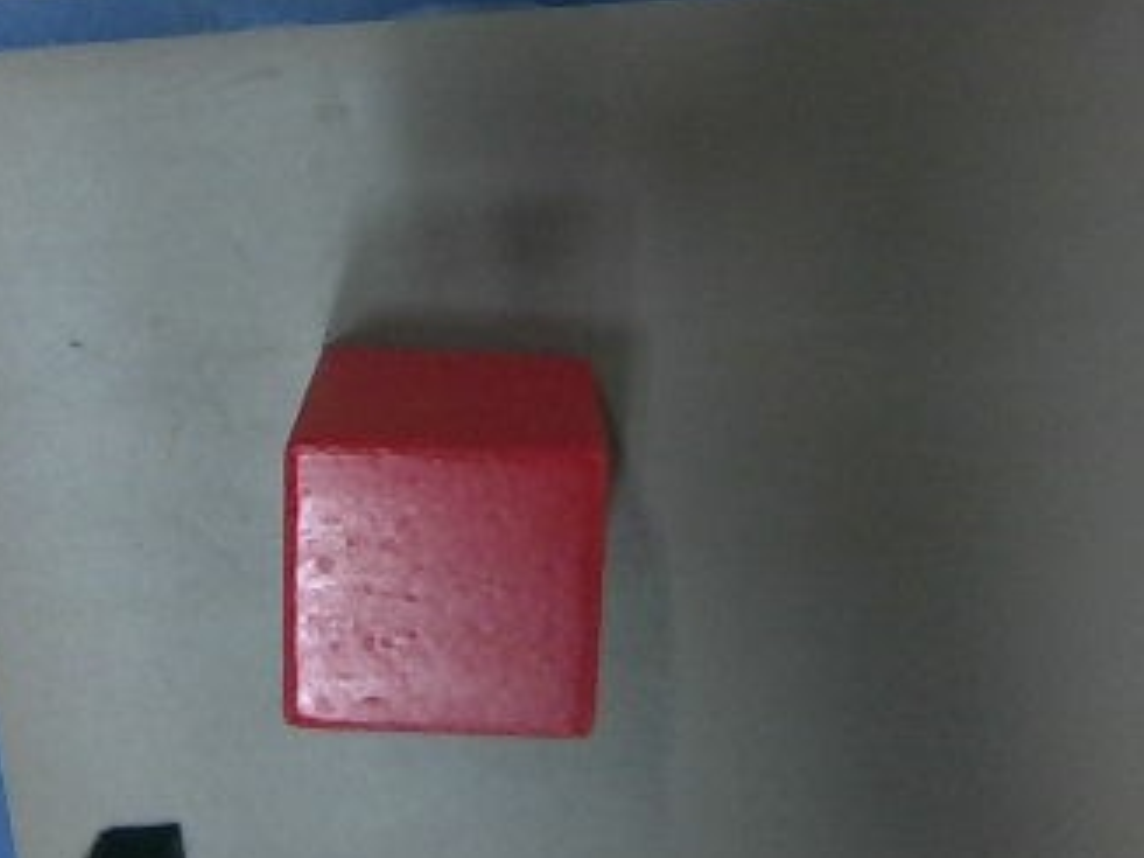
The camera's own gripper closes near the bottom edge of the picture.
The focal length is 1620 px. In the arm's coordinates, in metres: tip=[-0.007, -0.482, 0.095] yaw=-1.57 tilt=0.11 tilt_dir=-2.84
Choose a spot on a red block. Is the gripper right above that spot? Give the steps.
Red block: pixel (449, 586)
Spot straight below the gripper: (612, 531)
Error right in the image ≈ -0.025 m
Error up in the image ≈ -0.007 m
Image right, in the arm's axes = (cos(yaw), sin(yaw)) = (cos(-1.57), sin(-1.57)) = (0.001, -1.000)
Image up, in the arm's axes = (-sin(yaw), cos(yaw)) = (1.000, 0.001)
Move = error right * image right + error up * image up = -0.025 * (0.001, -1.000) + (-0.007) * (1.000, 0.001) = (-0.007, 0.025) m
Goal = tip + move = (-0.007, -0.482) + (-0.007, 0.025) = (-0.014, -0.457) m
Length of the move = sqrt((-0.007)^2 + 0.025^2) = 0.026 m
Lined up (within 0.02 m)? 0.026 >= 0.02, so no
